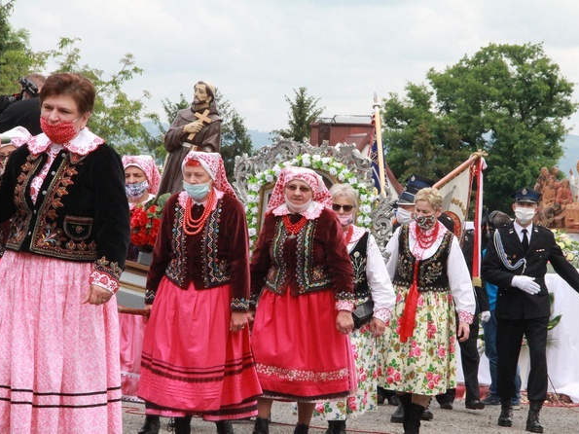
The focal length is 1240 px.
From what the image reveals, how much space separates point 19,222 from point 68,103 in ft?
2.06

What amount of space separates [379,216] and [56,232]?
5.18 m

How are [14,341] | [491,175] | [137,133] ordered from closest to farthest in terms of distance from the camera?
[14,341]
[137,133]
[491,175]

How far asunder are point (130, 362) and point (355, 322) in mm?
2128

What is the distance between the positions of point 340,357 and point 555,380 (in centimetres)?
600

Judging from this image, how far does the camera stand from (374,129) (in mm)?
17322

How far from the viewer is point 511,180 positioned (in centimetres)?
5764

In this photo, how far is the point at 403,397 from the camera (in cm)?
1006

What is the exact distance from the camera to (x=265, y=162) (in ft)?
36.3

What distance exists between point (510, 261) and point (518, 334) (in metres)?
0.67

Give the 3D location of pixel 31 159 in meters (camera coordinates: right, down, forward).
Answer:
(-1.27, -0.29, 6.11)

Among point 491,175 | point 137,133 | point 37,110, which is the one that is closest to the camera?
point 37,110

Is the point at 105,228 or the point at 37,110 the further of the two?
the point at 37,110

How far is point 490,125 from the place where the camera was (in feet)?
194

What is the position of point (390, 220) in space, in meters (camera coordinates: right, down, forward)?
(0.88, 0.03, 10.78)

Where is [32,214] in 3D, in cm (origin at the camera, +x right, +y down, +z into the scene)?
(-125, -1, 601)

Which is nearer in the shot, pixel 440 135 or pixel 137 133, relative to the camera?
pixel 137 133

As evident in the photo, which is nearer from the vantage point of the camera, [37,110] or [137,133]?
[37,110]

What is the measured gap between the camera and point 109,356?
6.09 m

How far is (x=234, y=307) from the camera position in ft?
25.7

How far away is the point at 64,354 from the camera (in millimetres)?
5947

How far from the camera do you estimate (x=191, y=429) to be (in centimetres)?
926

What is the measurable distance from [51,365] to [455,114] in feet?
186
